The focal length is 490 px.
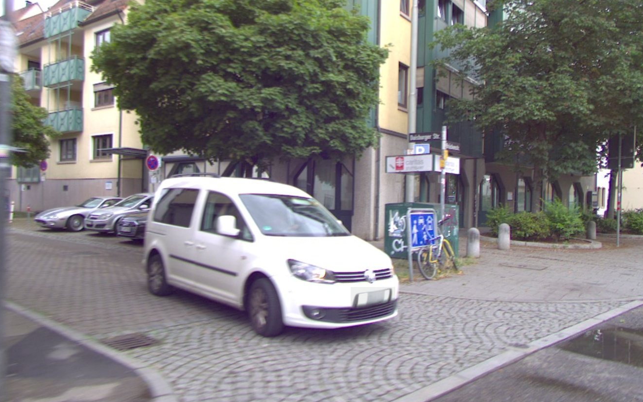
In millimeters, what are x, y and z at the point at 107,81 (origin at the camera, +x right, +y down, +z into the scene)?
(-5690, -3056, 12748)

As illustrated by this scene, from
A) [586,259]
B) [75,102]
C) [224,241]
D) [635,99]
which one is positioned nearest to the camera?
[224,241]

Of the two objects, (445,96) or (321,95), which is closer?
(321,95)

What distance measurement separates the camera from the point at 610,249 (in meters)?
14.5

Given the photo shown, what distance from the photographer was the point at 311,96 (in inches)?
443

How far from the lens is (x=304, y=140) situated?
12252 millimetres

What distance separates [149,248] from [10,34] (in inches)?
189

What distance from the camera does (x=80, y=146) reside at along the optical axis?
26819mm

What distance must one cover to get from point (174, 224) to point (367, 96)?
22.3ft

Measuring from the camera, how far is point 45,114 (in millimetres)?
23697

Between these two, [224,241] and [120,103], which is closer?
[224,241]

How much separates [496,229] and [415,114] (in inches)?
185

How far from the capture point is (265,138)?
1112cm

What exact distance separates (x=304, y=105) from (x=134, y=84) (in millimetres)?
5070

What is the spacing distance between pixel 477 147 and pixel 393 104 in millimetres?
5880

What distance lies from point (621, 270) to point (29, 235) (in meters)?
17.0

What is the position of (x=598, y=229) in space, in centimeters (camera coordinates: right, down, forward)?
(1197, 121, 2151)

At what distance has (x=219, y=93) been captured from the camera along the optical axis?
33.7ft

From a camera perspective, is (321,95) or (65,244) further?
(65,244)

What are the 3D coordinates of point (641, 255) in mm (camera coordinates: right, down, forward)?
(8571, 1421, 13358)

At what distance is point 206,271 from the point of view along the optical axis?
6.13 meters

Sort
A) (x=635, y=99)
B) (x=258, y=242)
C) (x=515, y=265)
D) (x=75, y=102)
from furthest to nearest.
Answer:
(x=75, y=102), (x=635, y=99), (x=515, y=265), (x=258, y=242)

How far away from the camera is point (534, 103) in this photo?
14.0 m
